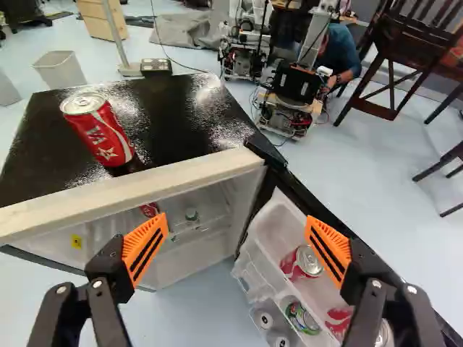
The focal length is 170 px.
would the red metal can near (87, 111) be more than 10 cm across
No.
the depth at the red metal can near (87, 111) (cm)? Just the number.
23.6
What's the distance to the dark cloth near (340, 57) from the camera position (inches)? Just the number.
59.5
